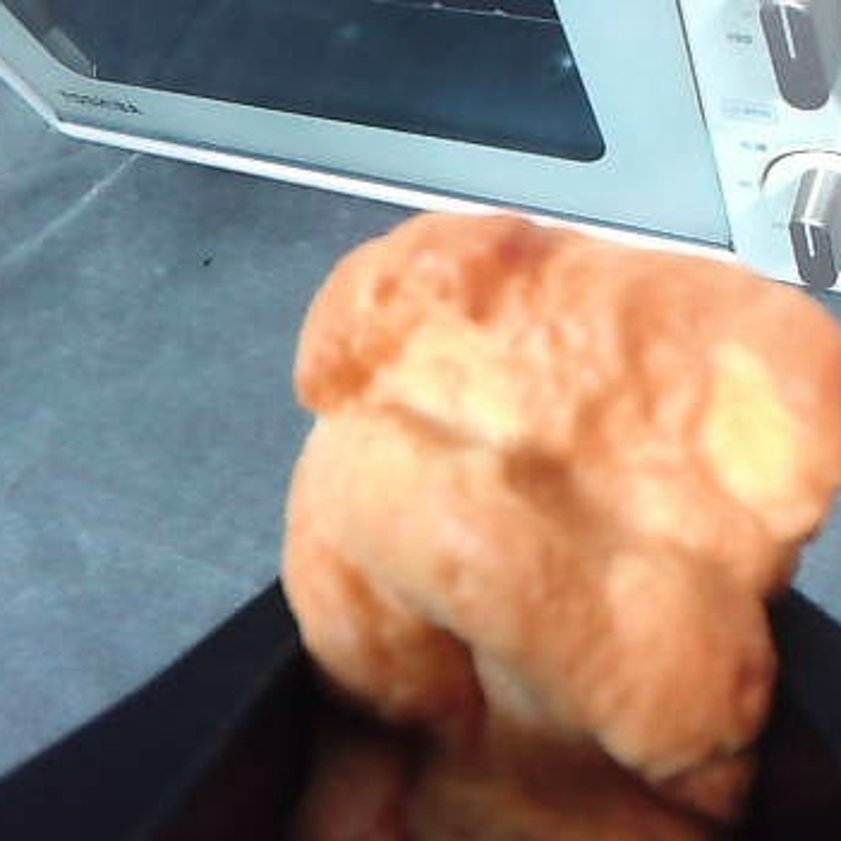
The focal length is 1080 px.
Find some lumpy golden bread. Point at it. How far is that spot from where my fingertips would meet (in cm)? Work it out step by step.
Where the fingertips would meet: at (530, 562), depth ≈ 12.3 cm
Lumpy golden bread: at (576, 478), depth ≈ 9.3 cm
Ahead = object depth − fingertip depth = 9.3 − 12.3 = -3.0 cm
Right of the fingertips ≈ 0.4 cm
Down from the fingertips ≈ -1.5 cm
Distance = √(ahead² + right² + down²) = √((-3.0)² + 0.4² + (-1.5)²) = 3.4 cm
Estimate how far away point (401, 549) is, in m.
0.088
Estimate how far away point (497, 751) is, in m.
0.093
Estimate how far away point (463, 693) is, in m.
0.095
